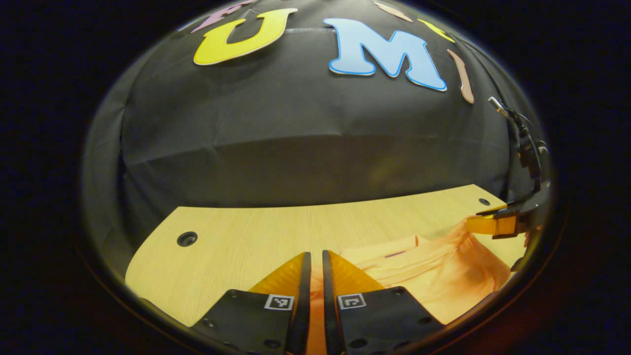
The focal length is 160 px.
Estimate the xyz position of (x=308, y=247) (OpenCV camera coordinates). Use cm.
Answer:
(-1.1, 12.4, 24.0)

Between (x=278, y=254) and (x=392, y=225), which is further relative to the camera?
(x=392, y=225)

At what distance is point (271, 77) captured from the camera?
246mm

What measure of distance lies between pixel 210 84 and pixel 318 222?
44.4 centimetres

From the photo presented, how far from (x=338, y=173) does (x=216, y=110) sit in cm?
33.0

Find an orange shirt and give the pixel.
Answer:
(434, 276)

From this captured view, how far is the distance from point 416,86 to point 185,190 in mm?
699

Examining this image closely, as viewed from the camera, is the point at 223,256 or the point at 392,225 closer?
the point at 223,256

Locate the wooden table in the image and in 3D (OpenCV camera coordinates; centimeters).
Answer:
(236,231), at (-15.5, 11.3, 27.0)

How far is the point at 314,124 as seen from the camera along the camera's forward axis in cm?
29.8

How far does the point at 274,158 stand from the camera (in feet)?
1.063

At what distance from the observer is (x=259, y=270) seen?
0.616 feet

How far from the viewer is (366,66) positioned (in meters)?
0.233

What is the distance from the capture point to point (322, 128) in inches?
11.89

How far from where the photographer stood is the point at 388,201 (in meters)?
0.362

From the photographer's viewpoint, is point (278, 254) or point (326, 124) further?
point (326, 124)

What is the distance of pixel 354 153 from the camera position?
1.073 feet

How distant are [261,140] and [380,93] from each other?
0.915 feet

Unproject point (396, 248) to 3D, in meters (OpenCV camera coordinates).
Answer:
(0.130, 0.123, 0.207)
